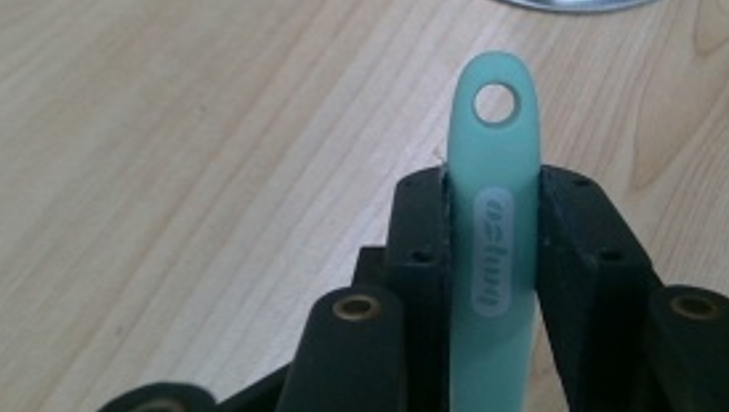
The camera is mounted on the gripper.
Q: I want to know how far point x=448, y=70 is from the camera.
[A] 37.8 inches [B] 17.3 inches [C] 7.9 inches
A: [C] 7.9 inches
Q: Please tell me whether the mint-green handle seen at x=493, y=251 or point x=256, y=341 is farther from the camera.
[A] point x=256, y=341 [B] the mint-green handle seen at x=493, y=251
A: [A] point x=256, y=341
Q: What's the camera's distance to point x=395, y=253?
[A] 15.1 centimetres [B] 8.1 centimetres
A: [B] 8.1 centimetres
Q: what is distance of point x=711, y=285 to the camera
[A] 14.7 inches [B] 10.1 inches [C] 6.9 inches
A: [C] 6.9 inches
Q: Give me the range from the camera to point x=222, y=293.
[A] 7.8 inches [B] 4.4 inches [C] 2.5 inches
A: [A] 7.8 inches
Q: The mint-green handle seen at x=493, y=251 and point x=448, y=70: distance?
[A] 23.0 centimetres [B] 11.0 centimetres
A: [B] 11.0 centimetres
